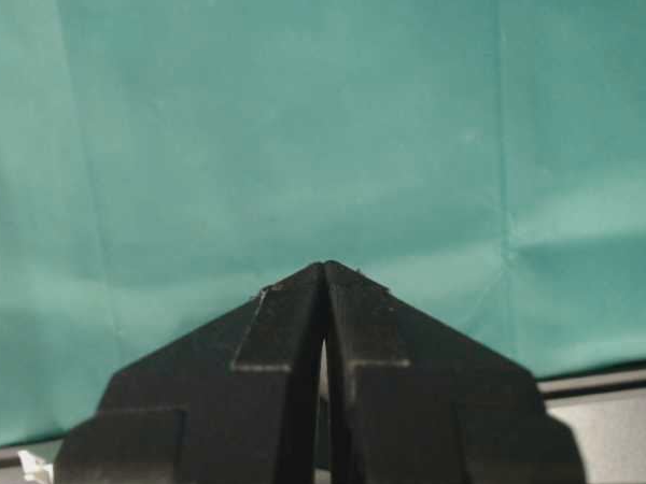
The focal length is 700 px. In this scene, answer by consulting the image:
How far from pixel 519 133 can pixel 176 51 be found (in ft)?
0.585

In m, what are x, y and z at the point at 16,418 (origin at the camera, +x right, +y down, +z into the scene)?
(-0.170, 0.098, 0.388)

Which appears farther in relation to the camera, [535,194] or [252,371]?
[535,194]

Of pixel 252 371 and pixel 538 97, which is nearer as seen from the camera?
pixel 252 371

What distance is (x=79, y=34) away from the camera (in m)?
0.338

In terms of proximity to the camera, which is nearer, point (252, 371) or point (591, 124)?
point (252, 371)

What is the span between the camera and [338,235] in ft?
1.219

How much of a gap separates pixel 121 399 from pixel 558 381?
36.4cm

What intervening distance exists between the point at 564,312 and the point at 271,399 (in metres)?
0.344

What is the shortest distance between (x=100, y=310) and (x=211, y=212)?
0.081 m

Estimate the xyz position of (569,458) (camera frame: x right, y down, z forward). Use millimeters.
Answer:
(25, 22, 70)

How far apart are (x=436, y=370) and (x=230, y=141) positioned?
28.7cm

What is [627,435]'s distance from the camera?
1.359ft

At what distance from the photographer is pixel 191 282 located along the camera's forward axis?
1.225 feet

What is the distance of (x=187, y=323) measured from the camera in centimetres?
37.9

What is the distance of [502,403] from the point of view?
0.254ft

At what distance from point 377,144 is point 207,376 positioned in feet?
0.951

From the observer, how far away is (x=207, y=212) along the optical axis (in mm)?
364

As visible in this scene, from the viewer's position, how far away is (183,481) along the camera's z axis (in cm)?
6.8

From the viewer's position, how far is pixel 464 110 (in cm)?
35.8

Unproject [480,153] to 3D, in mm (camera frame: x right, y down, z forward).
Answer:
(82, -46, 365)
